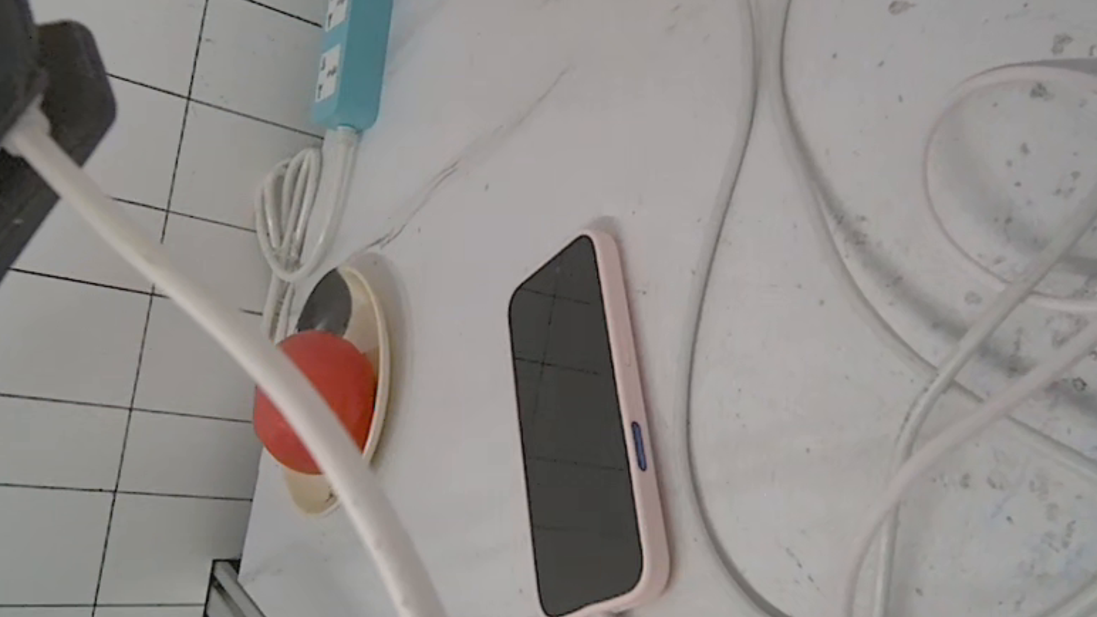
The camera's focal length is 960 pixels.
Work out how long the phone @ x=600, y=552 is. (in cm)
=> At full length, the phone @ x=600, y=552 measures close to 15 cm.
Which is nearer to the camera, would you say: the red ball @ x=344, y=356 or the phone @ x=600, y=552?
=> Measured from the camera, the closer of the red ball @ x=344, y=356 and the phone @ x=600, y=552 is the phone.
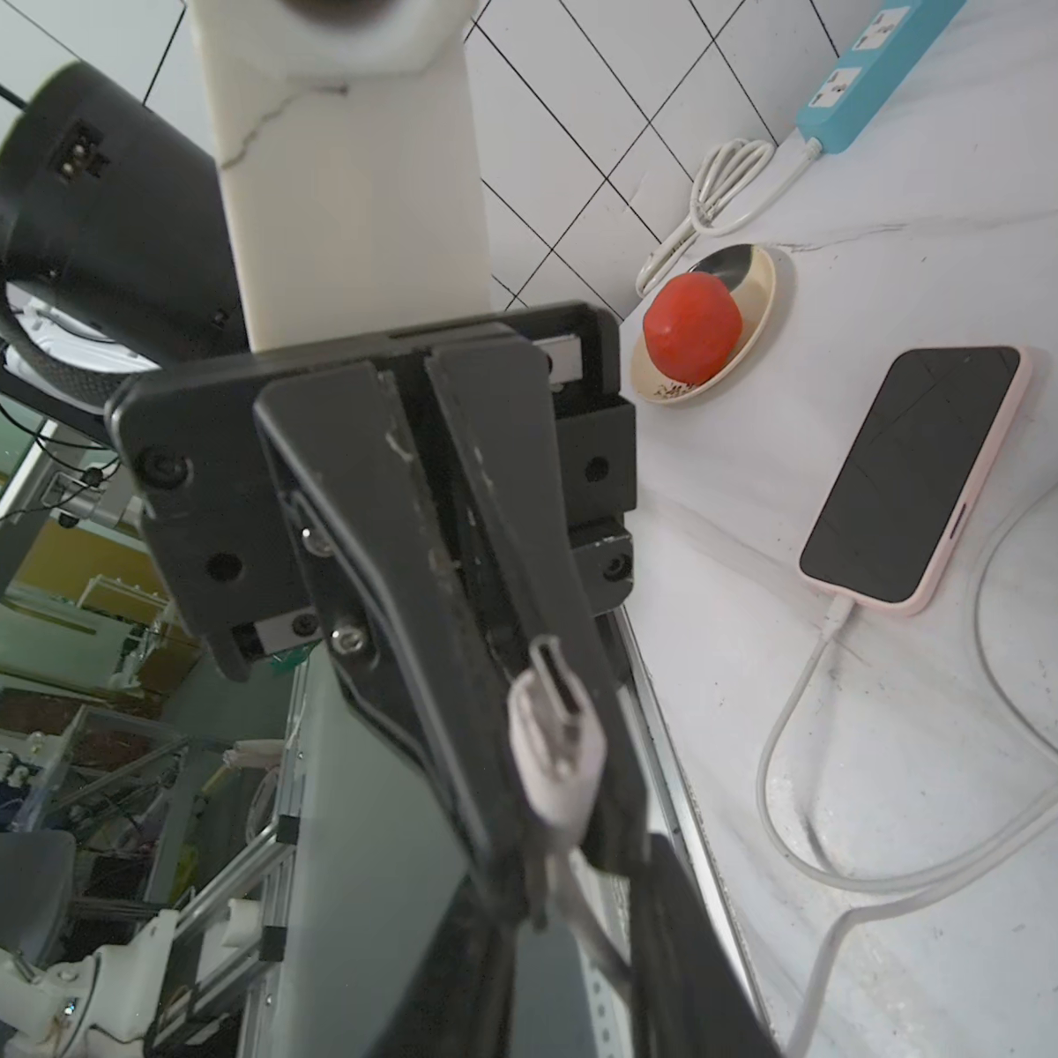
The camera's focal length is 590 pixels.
Which is nearer to the camera, would you say: the blue power strip @ x=858, y=104 or the phone @ x=941, y=416?
=> Measured from the camera, the closer of the blue power strip @ x=858, y=104 and the phone @ x=941, y=416 is the phone.
